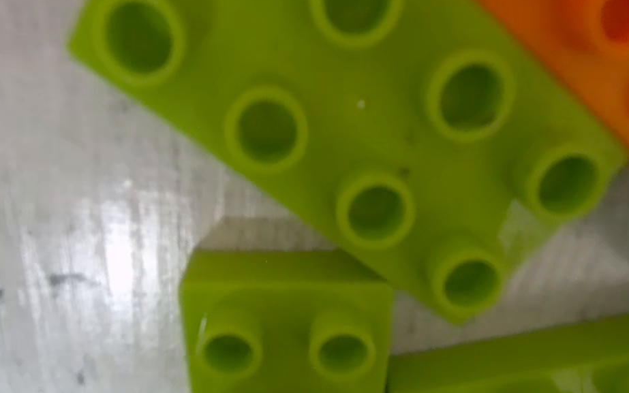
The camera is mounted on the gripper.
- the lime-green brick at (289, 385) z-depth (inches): 2.9
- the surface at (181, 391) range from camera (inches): 3.5
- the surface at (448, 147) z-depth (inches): 2.3
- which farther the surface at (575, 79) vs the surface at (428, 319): surface at (428, 319)
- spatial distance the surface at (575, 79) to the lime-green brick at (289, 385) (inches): 2.2
